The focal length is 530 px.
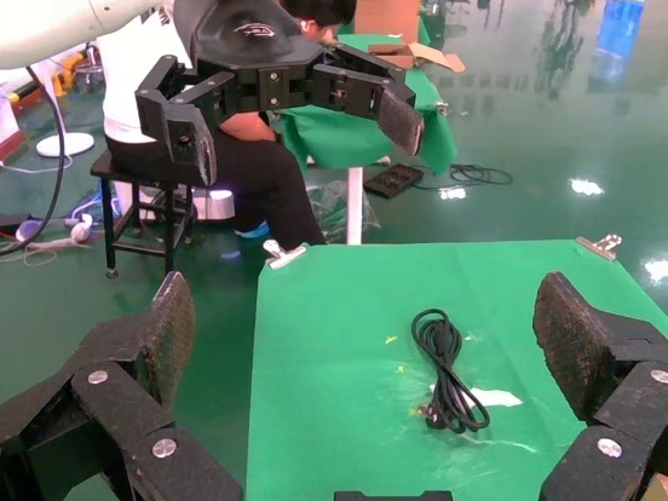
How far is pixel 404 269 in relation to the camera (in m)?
1.027

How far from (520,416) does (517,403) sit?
25mm

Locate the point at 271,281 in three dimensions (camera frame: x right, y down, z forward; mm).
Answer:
(-117, 58, 994)

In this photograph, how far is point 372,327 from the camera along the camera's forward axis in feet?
2.910

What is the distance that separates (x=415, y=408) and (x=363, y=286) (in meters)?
0.292

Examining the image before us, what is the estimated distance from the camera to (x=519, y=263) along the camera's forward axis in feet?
3.461

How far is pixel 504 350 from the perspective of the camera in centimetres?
84.4

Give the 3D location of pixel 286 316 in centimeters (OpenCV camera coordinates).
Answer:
(-8.2, 11.3, 90.7)

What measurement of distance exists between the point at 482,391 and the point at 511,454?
0.108 m

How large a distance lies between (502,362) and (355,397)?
9.55 inches

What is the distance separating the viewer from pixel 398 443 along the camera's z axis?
2.273ft

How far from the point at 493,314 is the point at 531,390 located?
0.569 feet

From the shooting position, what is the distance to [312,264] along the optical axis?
104.5 centimetres

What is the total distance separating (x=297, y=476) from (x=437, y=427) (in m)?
0.200

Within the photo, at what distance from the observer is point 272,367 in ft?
2.638

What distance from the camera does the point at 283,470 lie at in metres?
0.655

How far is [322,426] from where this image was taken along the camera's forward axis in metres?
0.714

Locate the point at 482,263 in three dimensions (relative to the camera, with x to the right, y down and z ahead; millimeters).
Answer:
(294, 25, 1051)
